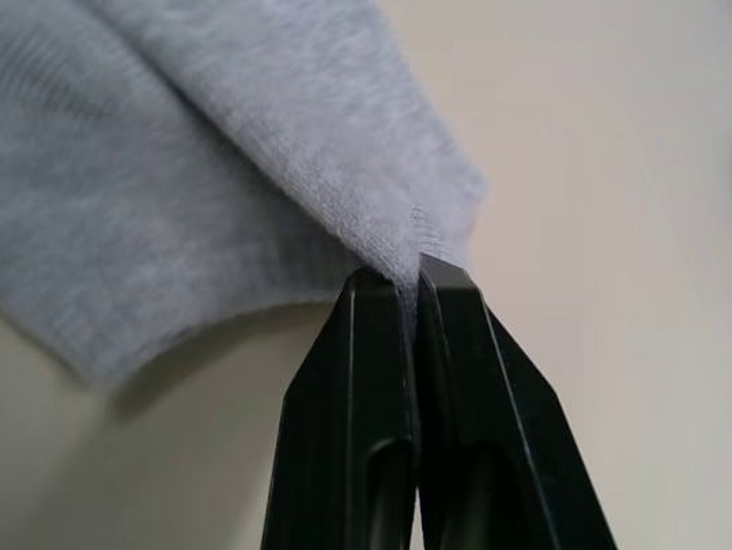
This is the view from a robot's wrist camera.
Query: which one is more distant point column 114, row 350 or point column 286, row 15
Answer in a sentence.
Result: I think point column 286, row 15.
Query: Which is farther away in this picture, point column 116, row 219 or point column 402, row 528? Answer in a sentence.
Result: It's point column 116, row 219.
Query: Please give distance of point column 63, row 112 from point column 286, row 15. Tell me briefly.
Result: Roughly 53 millimetres in a straight line.
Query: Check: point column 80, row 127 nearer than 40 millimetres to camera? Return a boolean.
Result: false
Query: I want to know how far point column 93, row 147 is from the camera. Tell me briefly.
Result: 91 millimetres from the camera.
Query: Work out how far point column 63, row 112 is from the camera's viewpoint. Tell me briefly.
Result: About 90 millimetres.
